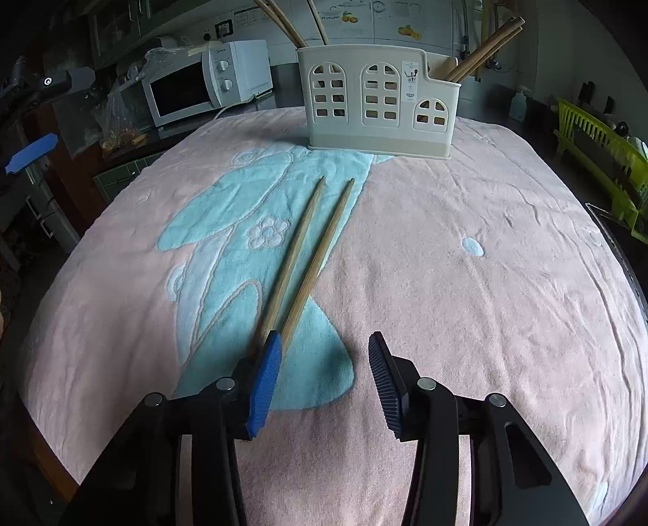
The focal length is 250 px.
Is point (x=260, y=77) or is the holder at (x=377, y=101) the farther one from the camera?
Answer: My answer is point (x=260, y=77).
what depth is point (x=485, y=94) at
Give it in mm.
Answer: That's 692 millimeters.
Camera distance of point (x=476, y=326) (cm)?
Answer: Estimated at 13.6 centimeters.
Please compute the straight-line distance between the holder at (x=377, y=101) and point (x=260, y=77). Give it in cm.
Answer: About 78.5 centimeters, straight-line.
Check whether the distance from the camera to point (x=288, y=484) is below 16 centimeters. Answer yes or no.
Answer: Yes
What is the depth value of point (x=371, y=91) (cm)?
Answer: It's about 22.5 centimeters away.
